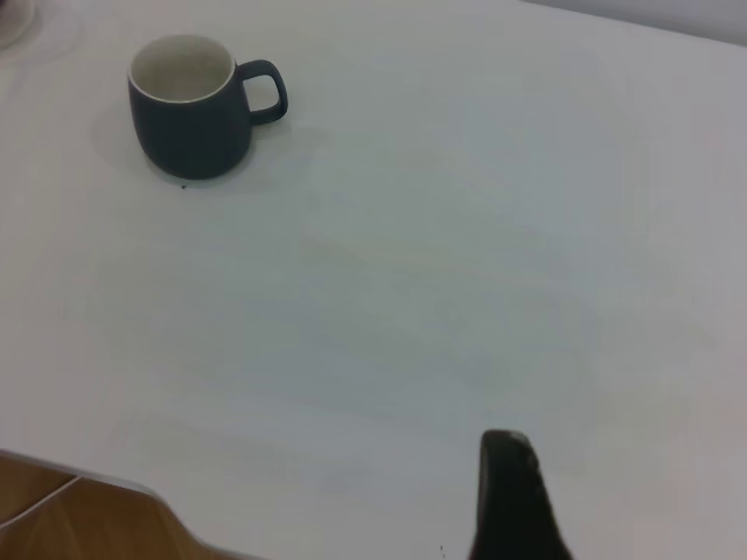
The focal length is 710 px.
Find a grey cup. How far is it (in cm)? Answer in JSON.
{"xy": [193, 111], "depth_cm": 53.0}
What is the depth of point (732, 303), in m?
0.552
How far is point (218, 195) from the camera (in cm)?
58.8
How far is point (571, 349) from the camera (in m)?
0.526
